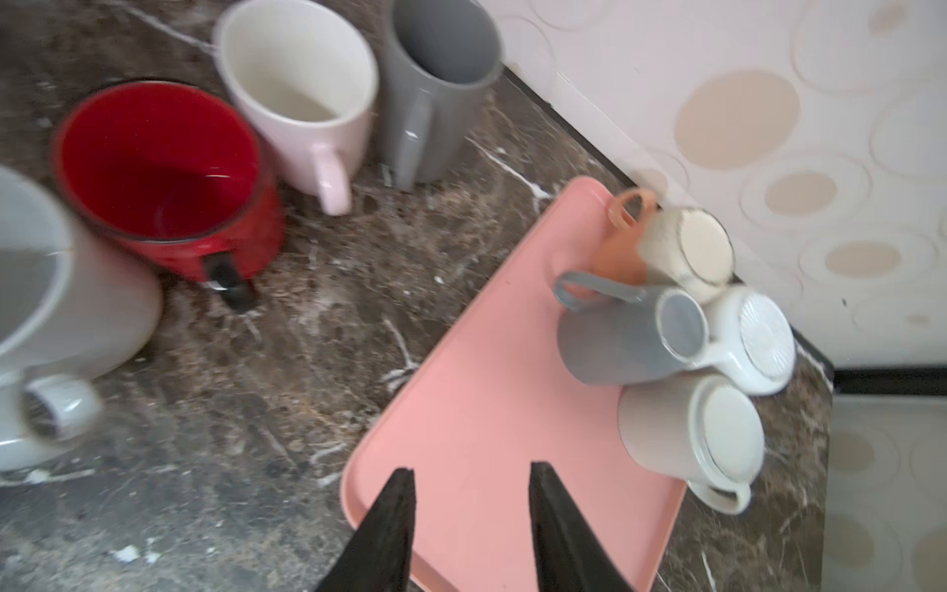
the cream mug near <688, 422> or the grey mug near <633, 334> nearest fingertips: The grey mug
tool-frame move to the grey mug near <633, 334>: 12.2 centimeters right, then 4.9 centimeters down, then 14.5 centimeters forward
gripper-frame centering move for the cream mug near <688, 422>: 17.1 centimeters right, then 11.3 centimeters down
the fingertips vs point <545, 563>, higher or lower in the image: Higher
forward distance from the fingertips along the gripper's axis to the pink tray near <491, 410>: 14.9 centimeters
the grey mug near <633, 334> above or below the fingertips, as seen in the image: Above
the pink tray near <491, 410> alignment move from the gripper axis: 1.8 centimeters right, then 12.4 centimeters down
